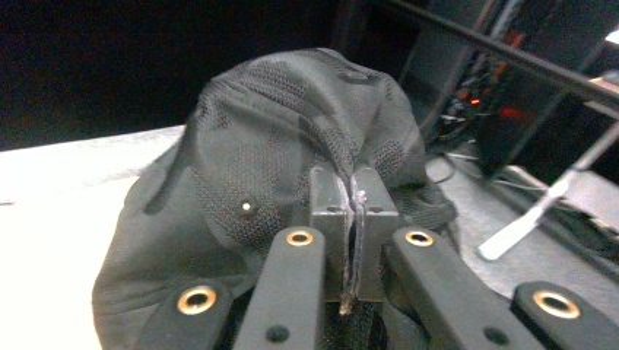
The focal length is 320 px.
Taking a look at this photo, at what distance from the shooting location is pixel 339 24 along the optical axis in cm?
134.2

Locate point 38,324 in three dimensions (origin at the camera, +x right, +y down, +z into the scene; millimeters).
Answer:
(-276, 153, 323)

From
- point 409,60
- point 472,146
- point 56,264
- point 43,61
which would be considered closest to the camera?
point 56,264

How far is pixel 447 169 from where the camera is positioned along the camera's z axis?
180.0cm

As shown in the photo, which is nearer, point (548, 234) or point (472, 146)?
point (548, 234)

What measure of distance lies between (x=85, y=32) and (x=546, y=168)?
2.107 metres

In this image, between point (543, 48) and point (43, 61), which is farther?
point (543, 48)

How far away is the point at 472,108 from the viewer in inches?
71.03

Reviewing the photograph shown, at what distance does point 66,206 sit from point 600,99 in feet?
3.677

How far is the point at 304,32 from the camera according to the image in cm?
130.2

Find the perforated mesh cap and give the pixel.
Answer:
(292, 146)

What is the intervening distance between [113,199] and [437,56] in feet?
4.185

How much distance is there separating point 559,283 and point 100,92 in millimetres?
1887

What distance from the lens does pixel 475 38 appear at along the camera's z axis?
3.077 feet

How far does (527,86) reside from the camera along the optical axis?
1458mm

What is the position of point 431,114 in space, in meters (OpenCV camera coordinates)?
(0.555, -0.276, 1.423)

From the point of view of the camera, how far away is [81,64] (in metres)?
0.915

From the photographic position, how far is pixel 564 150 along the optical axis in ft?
5.268
